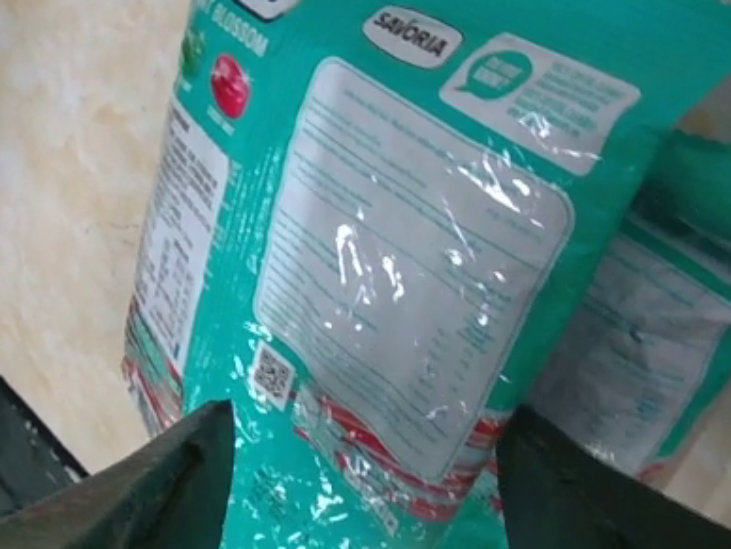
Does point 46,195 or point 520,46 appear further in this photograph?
point 46,195

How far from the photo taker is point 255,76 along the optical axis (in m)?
0.154

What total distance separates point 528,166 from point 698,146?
0.096 feet

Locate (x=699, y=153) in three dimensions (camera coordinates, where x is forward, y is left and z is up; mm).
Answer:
(115, -53, 19)

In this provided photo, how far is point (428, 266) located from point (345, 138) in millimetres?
28

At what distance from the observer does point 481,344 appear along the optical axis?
119 millimetres

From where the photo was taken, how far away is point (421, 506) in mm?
132

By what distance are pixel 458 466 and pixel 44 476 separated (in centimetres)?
33.0

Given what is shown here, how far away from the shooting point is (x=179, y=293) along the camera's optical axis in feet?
0.603

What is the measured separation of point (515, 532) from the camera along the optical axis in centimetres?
12.4

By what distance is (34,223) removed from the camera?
33.2cm

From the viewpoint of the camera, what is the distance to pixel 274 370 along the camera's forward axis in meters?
0.158

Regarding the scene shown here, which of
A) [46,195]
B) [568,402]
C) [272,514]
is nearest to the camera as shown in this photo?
[568,402]

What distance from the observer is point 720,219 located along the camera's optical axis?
11.9 cm

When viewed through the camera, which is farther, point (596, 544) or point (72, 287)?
point (72, 287)

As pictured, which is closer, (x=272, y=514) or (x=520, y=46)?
(x=520, y=46)

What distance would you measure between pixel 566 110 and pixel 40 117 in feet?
0.852

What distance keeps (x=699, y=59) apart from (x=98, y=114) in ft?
0.753

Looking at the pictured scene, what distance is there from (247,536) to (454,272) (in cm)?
9.4

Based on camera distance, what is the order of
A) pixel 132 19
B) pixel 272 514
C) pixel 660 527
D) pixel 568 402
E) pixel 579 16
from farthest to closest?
pixel 132 19 > pixel 272 514 > pixel 568 402 > pixel 579 16 > pixel 660 527

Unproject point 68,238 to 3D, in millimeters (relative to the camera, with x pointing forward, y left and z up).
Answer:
(314, 125, 15)

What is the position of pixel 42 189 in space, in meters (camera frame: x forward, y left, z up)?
(0.319, 0.137, 0.036)

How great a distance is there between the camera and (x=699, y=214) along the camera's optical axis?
0.397 ft
